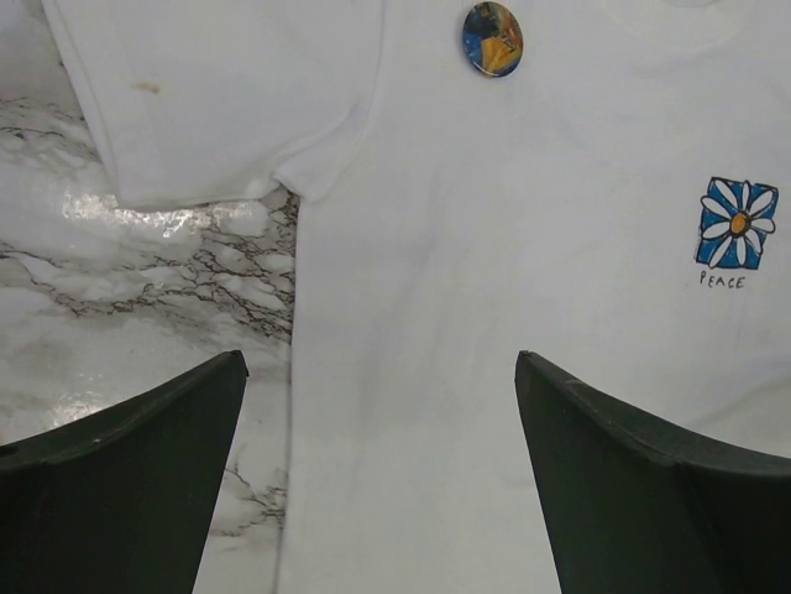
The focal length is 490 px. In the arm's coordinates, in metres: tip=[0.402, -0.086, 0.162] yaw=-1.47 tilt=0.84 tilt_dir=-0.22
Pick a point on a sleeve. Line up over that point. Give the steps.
Sleeve: at (215, 99)
Going straight down, the gripper lands at: (307, 313)
Error right in the image ≈ -0.046 m
Error up in the image ≈ 0.117 m
Image right, in the arm's axes = (cos(yaw), sin(yaw)) = (cos(-1.47), sin(-1.47)) = (0.101, -0.995)
Image up, in the arm's axes = (-sin(yaw), cos(yaw)) = (0.995, 0.101)
Move = error right · image right + error up · image up = -0.046 · (0.101, -0.995) + 0.117 · (0.995, 0.101) = (0.112, 0.058) m
New position = tip + move = (0.402, -0.086) + (0.112, 0.058) = (0.514, -0.028) m
Distance to move = √(0.112² + 0.058²) = 0.126 m
Lined up before moving (within 0.02 m)? 0.126 ≥ 0.02, so no
